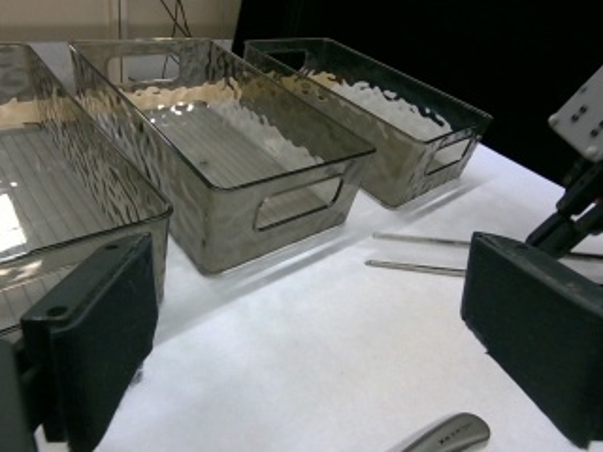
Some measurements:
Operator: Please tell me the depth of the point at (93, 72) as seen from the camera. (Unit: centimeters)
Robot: Estimated at 33.6 cm.
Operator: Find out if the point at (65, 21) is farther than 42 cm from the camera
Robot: yep
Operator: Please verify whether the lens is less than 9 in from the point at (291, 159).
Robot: nope
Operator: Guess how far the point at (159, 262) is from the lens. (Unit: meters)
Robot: The depth is 0.231 m.
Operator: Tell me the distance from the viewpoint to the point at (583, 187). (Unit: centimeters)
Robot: I'd say 33.8 cm.
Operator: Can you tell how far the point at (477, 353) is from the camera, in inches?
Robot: It's about 11.5 in away.
